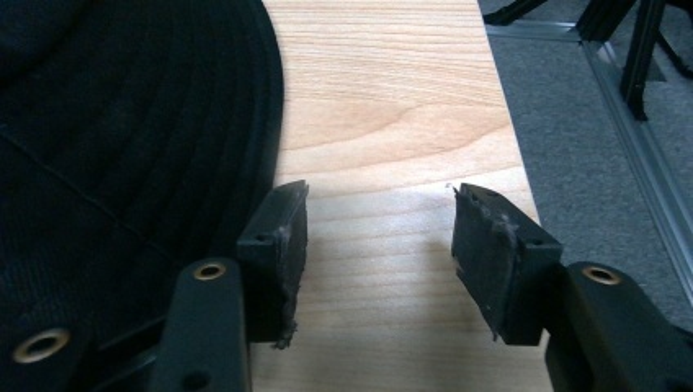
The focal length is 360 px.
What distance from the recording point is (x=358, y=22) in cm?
17.7

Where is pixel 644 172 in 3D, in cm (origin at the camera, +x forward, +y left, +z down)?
(90.1, -76.4, -6.0)

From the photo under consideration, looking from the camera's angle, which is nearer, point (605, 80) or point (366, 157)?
point (366, 157)

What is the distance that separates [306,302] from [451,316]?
0.145 feet

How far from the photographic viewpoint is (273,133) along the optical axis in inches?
5.32

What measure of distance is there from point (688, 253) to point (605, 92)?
505 millimetres

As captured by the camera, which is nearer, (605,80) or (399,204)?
(399,204)

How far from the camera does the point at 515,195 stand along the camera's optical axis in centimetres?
12.8

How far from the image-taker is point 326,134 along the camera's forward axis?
14.0cm

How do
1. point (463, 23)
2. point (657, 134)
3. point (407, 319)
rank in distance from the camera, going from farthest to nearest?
1. point (657, 134)
2. point (463, 23)
3. point (407, 319)

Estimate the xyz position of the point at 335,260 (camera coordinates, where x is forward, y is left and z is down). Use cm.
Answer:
(11.5, 0.3, 2.1)

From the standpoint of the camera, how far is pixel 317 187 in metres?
0.128

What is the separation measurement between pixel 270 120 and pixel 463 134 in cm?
7.6

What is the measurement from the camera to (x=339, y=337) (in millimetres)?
104

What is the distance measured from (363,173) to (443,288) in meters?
0.049

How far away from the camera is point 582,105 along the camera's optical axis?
1015 millimetres

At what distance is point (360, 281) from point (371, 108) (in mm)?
73

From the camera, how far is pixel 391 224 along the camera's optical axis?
12.2cm

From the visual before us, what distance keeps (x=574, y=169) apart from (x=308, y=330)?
997 millimetres

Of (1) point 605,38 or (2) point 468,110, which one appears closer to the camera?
(2) point 468,110

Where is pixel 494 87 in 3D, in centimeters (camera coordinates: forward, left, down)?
(15.5, -6.5, -4.7)

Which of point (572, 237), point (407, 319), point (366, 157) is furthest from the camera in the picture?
point (572, 237)

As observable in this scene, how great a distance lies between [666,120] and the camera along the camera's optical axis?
0.995m
